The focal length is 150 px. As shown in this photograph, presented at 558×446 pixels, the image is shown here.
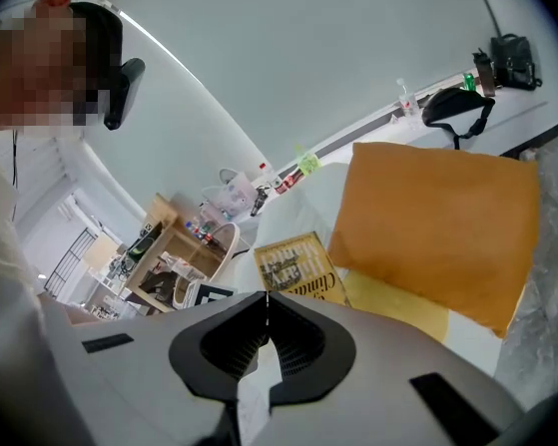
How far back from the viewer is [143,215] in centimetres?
153.1

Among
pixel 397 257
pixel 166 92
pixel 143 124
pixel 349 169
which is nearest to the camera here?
pixel 397 257

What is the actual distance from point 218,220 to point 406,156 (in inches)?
46.02

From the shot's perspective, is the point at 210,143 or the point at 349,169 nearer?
the point at 349,169

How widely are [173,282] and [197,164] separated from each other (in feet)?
3.663

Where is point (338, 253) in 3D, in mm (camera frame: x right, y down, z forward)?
(175, 91, 423)

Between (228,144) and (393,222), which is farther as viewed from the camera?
(228,144)

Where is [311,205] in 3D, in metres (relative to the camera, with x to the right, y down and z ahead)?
(0.116, -0.063, 0.519)

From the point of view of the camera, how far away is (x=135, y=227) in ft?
5.476

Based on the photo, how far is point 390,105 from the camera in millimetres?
536

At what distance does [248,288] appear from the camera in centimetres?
46.4

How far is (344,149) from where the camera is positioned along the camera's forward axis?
2.568 feet

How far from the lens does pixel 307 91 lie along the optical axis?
0.577m

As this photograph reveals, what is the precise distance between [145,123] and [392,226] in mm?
1622

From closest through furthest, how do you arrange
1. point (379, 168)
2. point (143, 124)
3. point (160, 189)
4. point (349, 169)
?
point (379, 168), point (349, 169), point (143, 124), point (160, 189)

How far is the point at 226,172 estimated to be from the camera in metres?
1.092

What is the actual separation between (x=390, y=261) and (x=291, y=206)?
0.343 metres

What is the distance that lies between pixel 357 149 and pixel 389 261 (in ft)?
1.135

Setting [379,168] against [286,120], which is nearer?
[379,168]

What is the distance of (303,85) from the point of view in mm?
559

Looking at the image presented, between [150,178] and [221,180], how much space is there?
828 mm

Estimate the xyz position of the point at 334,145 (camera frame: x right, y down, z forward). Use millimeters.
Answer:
(339, -462, 810)

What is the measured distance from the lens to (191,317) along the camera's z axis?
6.2 cm
